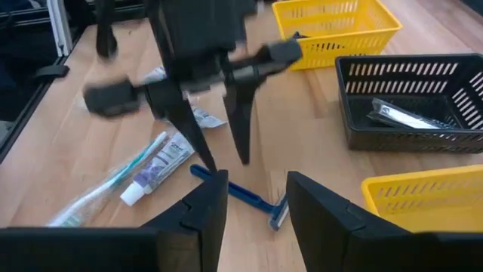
If this photo were rotated 180 degrees, would the yellow bin seen at (351, 26) end up left of centre?
yes

If this picture were projected onto a screen, which side would the black bin seen at (430, 84) be on for the audience in front: right or left?
right

